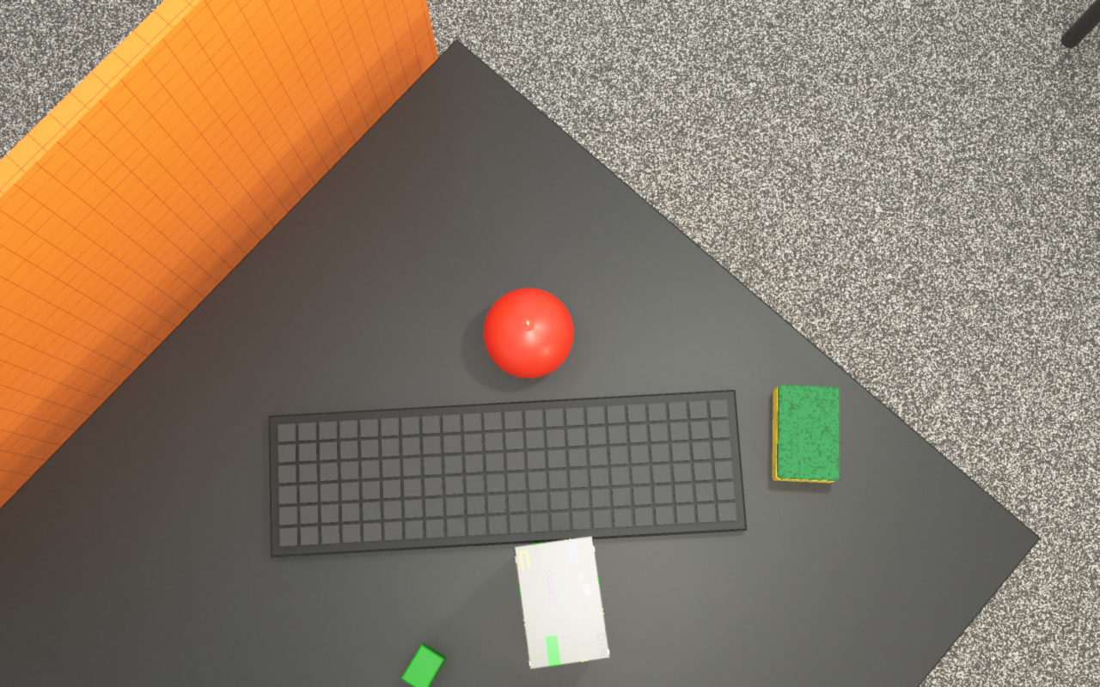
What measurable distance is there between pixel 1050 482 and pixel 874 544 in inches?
33.41

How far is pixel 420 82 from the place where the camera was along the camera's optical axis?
122.9cm

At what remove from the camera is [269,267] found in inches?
47.04

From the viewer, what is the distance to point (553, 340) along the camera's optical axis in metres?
1.112

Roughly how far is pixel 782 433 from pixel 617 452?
0.151 m

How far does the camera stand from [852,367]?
6.227 feet

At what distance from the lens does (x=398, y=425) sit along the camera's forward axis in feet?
3.775

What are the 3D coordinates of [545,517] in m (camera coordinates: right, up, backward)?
(-0.004, -0.158, -1.135)

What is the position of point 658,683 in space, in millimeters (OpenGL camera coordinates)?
(98, -307, -1126)

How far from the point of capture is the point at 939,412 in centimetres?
188.6

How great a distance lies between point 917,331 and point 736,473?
2.845ft

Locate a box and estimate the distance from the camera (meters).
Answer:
(561, 602), 0.975 meters

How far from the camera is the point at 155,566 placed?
3.753 ft

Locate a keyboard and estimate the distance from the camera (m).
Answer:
(504, 473), 1.146 m

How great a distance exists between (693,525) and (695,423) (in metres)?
0.093

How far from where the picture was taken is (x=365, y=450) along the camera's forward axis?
114.6 cm
